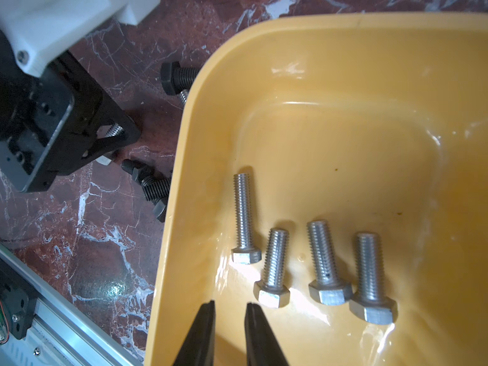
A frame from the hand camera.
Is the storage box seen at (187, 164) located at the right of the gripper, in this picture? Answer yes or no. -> no
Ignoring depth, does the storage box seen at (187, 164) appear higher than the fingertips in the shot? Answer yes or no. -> Yes.
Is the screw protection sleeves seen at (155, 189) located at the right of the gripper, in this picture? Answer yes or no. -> no
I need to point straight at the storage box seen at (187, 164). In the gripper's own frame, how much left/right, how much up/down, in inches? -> It's 1.0 in left and 1.7 in up.
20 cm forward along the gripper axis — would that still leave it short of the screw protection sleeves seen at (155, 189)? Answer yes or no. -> no
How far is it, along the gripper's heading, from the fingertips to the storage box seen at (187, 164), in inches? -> 2.3 in more.
